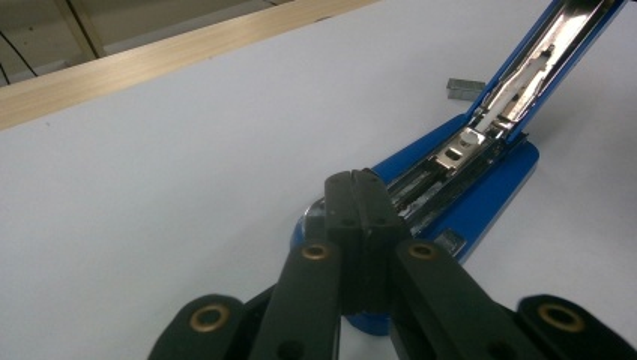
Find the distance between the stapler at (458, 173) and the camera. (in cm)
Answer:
13.3
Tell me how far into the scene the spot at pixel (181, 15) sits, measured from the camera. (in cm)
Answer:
125.7
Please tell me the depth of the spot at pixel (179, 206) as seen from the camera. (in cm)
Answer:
15.2
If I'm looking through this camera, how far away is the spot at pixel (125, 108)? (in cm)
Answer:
20.0
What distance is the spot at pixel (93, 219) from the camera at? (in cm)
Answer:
14.6
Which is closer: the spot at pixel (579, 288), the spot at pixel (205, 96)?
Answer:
spot at pixel (579, 288)
